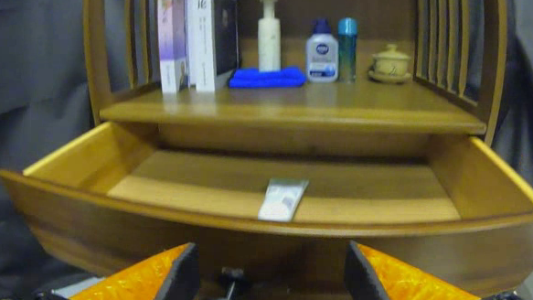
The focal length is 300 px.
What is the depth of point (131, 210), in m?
0.177
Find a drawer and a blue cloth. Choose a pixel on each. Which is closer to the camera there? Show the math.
Drawer: at (185, 200), depth ≈ 37.0 cm
Blue cloth: at (250, 77), depth ≈ 52.4 cm
Comparison: 37.0 < 52.4
Closer: drawer
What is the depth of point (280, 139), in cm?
50.2
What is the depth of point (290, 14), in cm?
62.2
